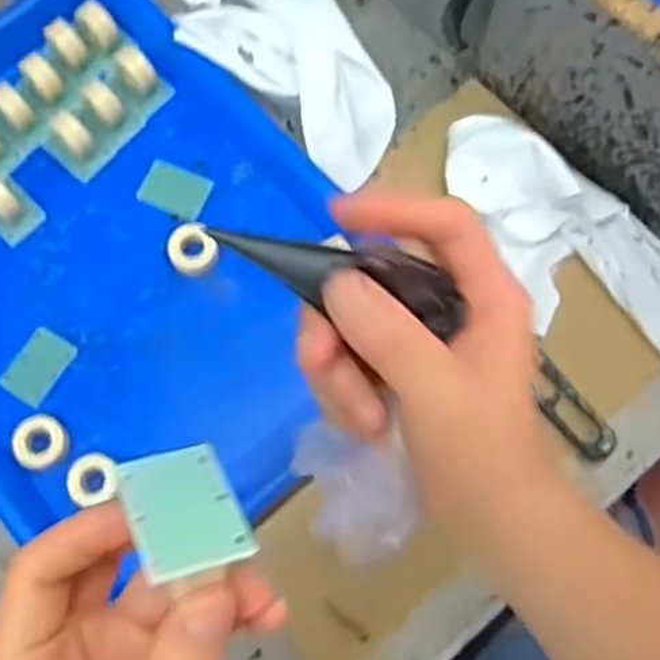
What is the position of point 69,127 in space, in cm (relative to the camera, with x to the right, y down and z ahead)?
(-15.1, -11.6, 47.2)

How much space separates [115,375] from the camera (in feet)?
1.49

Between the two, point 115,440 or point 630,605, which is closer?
point 630,605

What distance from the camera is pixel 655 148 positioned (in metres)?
0.43

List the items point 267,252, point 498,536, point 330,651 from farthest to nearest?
point 330,651, point 498,536, point 267,252

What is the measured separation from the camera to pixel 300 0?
518 millimetres

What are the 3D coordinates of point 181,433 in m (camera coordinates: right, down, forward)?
(-0.082, 0.058, 0.445)

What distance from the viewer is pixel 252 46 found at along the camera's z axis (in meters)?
0.51

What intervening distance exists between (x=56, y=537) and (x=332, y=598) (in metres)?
0.22

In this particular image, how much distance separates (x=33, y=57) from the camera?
0.48 meters

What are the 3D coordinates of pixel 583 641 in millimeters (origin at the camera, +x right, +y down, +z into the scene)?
(102, 126, 326)

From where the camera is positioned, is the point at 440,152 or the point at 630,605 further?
the point at 440,152

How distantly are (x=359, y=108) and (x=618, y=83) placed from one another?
149mm

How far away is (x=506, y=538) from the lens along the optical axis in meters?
0.31

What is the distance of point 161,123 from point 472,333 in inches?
11.85

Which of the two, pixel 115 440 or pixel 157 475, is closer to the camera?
pixel 157 475

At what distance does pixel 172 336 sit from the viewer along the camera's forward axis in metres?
0.46

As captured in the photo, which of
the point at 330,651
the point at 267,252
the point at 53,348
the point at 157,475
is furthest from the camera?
the point at 53,348

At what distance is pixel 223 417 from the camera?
0.45m

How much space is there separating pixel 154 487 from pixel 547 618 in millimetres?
197

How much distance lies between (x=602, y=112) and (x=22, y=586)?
0.37 meters

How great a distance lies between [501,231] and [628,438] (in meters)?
0.14

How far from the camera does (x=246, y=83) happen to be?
0.49 m
